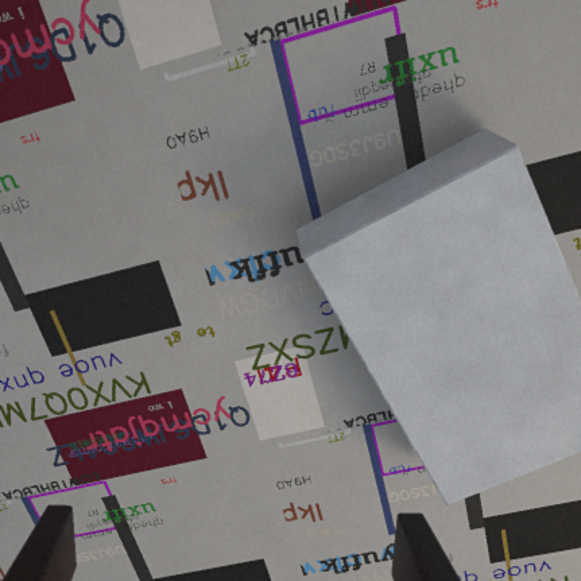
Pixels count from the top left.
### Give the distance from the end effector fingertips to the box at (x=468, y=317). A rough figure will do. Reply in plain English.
Around 0.14 m to the box.

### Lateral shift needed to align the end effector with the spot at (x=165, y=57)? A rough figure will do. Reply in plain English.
For the spot at (x=165, y=57): 0.03 m left.

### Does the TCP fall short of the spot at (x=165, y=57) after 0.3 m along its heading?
Nope.

